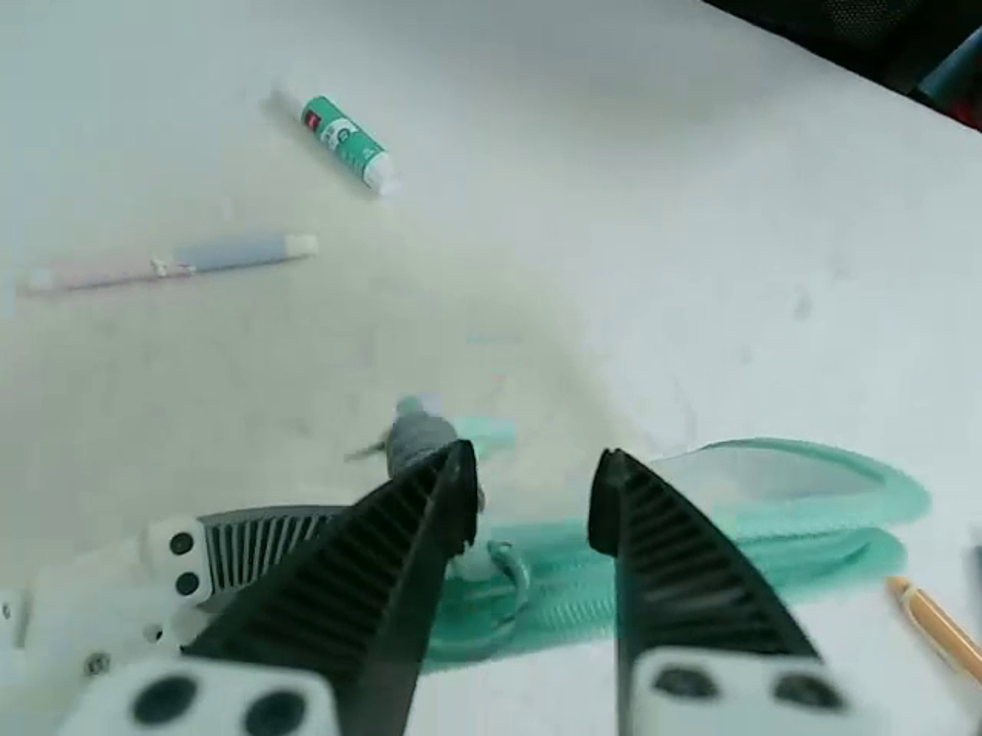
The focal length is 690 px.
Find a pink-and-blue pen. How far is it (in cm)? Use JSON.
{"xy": [169, 264], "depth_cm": 34.2}
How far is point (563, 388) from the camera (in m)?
0.35
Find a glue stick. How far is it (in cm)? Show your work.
Position in the image: (339, 143)
Edge pixels: (287, 86), (395, 185)
Size in pixels = √((395 − 287)² + (185 − 86)²) = 147 px
True size ≈ 8.3 cm
Distance from the camera = focal length × true size / size in pixels = 690 × 8.3 / 147 = 39.0 cm
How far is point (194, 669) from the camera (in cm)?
7.8
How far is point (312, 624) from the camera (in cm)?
9.0
